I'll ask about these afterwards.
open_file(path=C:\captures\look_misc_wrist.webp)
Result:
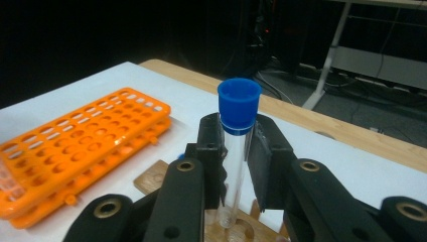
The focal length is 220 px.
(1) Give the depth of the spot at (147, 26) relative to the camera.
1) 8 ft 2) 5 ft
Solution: 2)
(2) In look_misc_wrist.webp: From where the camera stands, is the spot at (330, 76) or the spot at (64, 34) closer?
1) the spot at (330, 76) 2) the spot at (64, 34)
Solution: 2)
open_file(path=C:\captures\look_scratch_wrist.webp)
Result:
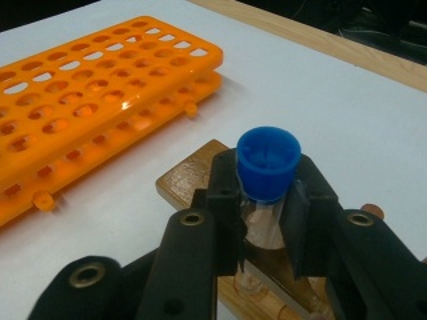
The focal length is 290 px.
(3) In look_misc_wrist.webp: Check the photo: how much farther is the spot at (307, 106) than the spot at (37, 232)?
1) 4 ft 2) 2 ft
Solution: 1)
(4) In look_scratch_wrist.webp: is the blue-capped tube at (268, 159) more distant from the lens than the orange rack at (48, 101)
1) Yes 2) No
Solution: 2)
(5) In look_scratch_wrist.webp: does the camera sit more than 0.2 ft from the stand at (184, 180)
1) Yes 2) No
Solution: 1)
